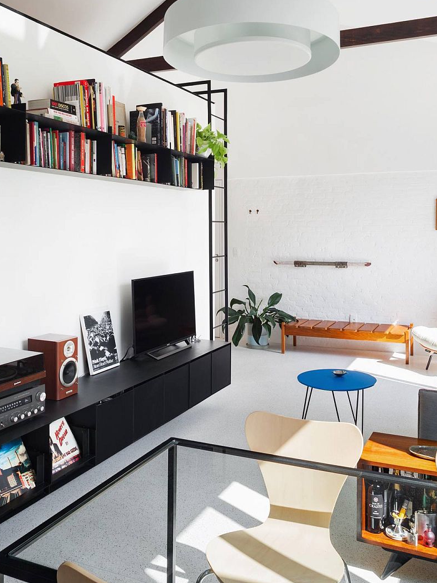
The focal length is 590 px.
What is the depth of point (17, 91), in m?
3.227
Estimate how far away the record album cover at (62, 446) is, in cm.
330.5
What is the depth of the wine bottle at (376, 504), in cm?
173.6
